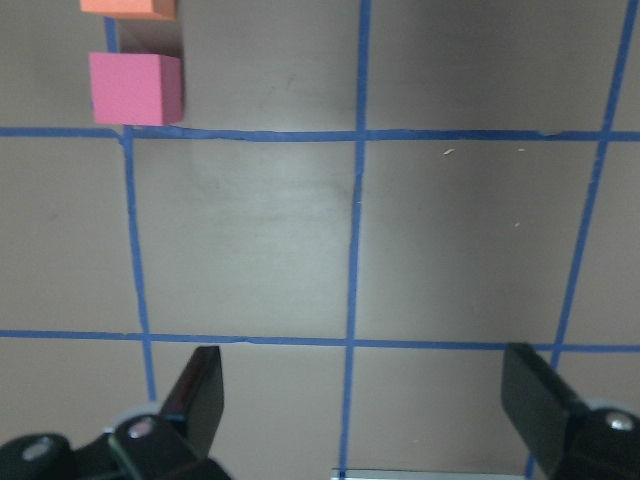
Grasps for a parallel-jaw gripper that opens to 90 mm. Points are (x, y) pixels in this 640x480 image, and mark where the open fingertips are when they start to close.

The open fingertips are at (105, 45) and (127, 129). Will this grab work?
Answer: Yes

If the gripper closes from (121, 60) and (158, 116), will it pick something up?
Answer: No

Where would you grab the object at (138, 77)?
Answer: [[113, 40], [165, 134]]

